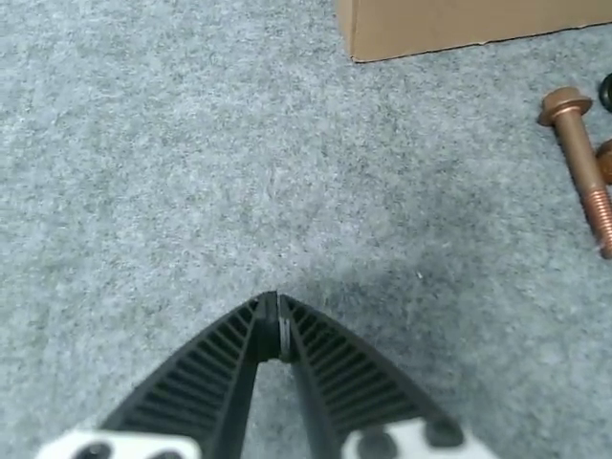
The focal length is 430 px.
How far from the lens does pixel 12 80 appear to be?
22.0cm

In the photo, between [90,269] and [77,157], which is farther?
[77,157]

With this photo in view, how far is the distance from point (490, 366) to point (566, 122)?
0.360 ft

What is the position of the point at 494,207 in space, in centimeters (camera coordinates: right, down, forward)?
(8.1, -1.0, 18.4)

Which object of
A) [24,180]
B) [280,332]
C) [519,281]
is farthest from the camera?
[24,180]

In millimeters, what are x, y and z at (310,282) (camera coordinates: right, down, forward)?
(2, 21, 173)

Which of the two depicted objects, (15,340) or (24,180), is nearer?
(15,340)

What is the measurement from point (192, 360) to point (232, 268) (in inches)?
3.04

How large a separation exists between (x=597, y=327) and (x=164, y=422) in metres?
0.159

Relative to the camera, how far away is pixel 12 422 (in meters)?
0.155

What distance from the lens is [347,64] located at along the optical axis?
21.8 centimetres

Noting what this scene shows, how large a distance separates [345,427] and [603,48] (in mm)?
237

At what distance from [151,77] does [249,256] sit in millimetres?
110

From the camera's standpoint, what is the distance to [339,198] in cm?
18.7

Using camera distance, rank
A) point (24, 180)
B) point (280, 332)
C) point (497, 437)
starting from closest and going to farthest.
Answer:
point (280, 332) → point (497, 437) → point (24, 180)

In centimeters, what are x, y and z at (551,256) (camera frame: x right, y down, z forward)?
(9.9, 1.1, 17.4)

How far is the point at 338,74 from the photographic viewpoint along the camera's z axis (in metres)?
0.216

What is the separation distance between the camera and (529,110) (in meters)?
0.203

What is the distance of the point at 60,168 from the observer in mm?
197

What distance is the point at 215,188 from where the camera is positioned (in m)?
0.191

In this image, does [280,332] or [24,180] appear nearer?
[280,332]

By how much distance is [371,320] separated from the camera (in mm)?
166

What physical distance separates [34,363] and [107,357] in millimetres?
28
